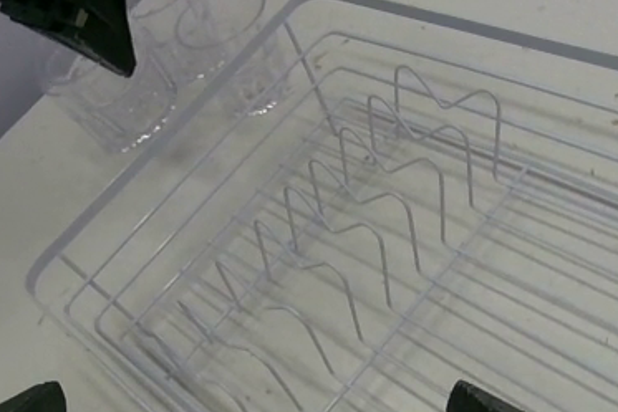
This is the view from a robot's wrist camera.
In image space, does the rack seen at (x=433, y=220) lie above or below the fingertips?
The rack seen at (x=433, y=220) appears above the fingertips in the image.
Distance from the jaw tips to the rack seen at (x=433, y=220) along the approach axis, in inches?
10.4in in the pointing direction.
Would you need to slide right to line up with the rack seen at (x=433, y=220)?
yes
